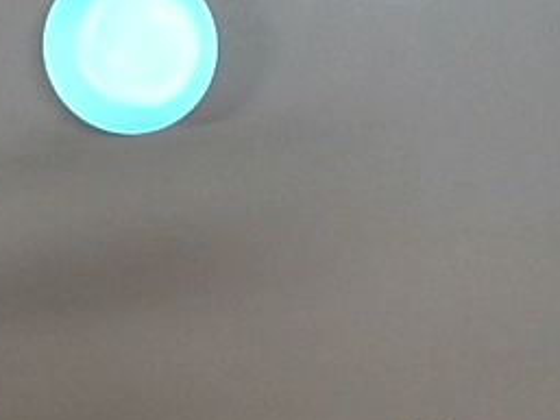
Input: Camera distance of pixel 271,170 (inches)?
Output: 24.2 in
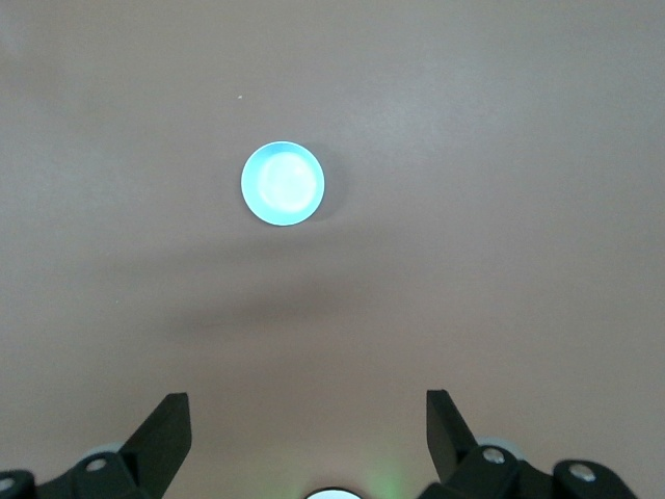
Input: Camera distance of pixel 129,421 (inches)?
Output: 27.2 in
